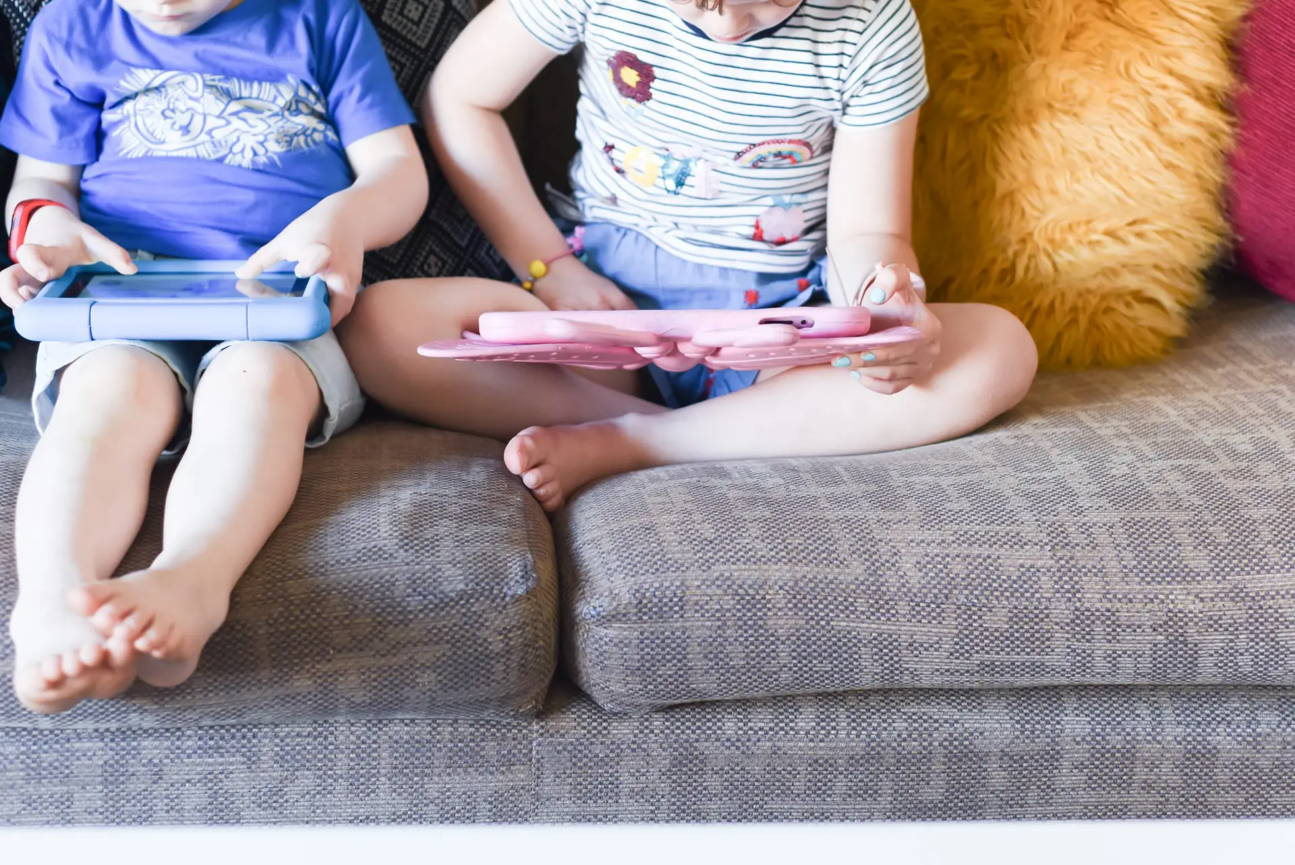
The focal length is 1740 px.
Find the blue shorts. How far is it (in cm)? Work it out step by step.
Pixel: (693, 293)
Endpoints: (584, 252), (825, 298)
Apparent size = √((825 − 584)² + (298 − 252)²) = 245 px
Actual size ≈ 18.2 cm
Depth = focal length × actual size / apparent size = 1740 × 18.2 / 245 = 129.3 cm
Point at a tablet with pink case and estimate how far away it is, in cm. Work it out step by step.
Pixel: (675, 338)
Endpoints: (419, 350), (920, 335)
Apparent size = √((920 − 419)² + (350 − 335)²) = 501 px
Actual size ≈ 30.9 cm
Depth = focal length × actual size / apparent size = 1740 × 30.9 / 501 = 107.3 cm
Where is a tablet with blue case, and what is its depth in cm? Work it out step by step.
Pixel: (175, 303)
Endpoints: (15, 314), (325, 301)
Apparent size = √((325 − 15)² + (314 − 301)²) = 310 px
Actual size ≈ 18.8 cm
Depth = focal length × actual size / apparent size = 1740 × 18.8 / 310 = 105.5 cm
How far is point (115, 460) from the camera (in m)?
1.016
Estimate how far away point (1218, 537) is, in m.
1.044
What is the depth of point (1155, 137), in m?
1.260
